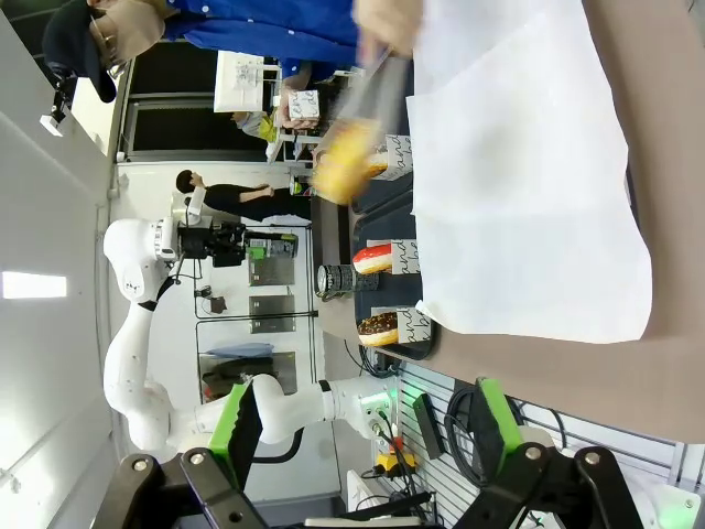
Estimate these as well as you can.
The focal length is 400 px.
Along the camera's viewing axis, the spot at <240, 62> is 2.637 metres out.
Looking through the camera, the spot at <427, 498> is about 0.722 metres away.
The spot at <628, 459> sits 0.369 metres from the camera.
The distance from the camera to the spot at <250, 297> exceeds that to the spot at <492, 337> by 4.154 metres.
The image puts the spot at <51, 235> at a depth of 2.767 metres.
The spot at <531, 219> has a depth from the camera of 0.361 metres.
